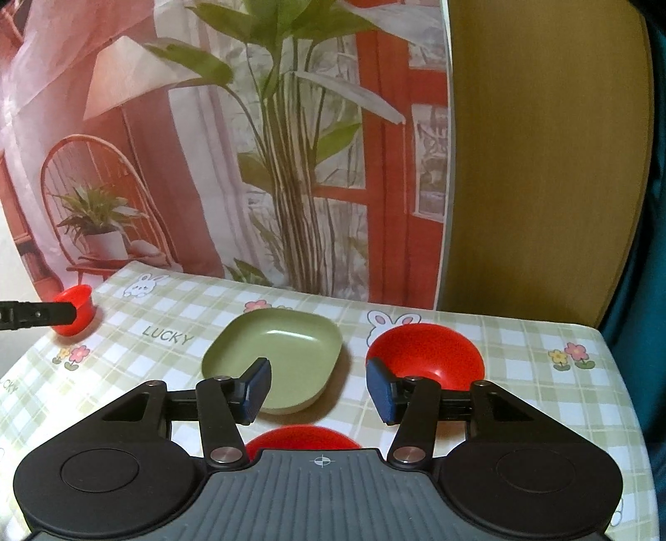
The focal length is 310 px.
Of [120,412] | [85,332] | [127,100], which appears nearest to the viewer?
[120,412]

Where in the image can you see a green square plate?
(277, 354)

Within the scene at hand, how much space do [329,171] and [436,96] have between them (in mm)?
183

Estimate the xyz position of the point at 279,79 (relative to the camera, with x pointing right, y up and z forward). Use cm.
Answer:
(-5.2, 28.3, 34.9)

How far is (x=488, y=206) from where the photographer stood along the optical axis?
0.407 metres

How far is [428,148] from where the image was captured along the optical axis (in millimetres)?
360

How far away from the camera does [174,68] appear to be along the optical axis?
35.5cm

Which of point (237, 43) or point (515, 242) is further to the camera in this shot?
point (515, 242)

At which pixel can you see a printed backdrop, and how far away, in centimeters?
[208,146], 44.0 centimeters

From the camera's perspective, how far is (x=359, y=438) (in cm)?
28.7

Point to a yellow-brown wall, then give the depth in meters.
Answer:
(541, 167), 0.348 meters

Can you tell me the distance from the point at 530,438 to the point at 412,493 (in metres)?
0.033

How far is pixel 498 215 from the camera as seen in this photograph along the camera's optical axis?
0.411m

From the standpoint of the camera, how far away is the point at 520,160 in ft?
1.166

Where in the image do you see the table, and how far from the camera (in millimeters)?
[541, 375], 314 millimeters

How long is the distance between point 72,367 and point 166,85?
0.475m

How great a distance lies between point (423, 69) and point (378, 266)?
0.299 meters

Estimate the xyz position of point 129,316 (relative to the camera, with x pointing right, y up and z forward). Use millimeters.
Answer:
(-334, -45, 484)

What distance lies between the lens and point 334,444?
235 millimetres

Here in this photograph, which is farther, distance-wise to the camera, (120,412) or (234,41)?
(234,41)

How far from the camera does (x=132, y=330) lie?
1.484ft

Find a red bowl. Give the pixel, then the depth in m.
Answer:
(425, 358), 0.343 m
